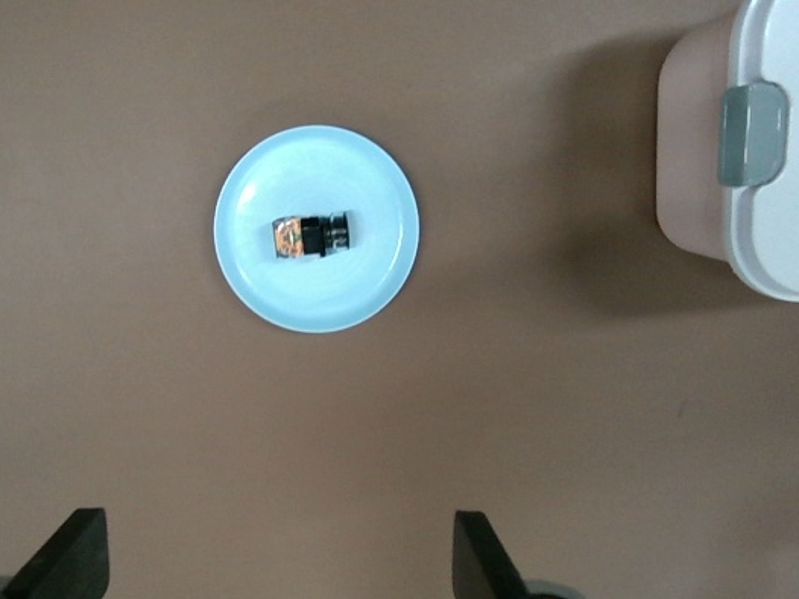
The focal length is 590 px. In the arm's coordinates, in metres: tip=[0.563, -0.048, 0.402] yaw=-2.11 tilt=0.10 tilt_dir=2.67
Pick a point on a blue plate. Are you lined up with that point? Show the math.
Blue plate: pixel (316, 292)
Going straight down, the gripper lands at: (304, 307)
Error right in the image: about 0.012 m
Error up in the image: about 0.013 m
Image right, in the arm's axes = (cos(yaw), sin(yaw)) = (cos(-2.11), sin(-2.11)) = (-0.513, -0.858)
Image up, in the arm's axes = (-sin(yaw), cos(yaw)) = (0.858, -0.513)
Move = error right * image right + error up * image up = 0.012 * (-0.513, -0.858) + 0.013 * (0.858, -0.513) = (0.005, -0.017) m
Target = tip + move = (0.563, -0.048) + (0.005, -0.017) = (0.568, -0.065) m
Distance to move = sqrt(0.005^2 + (-0.017)^2) = 0.018 m
Lined up (within 0.02 m)? 0.018 < 0.02, so yes
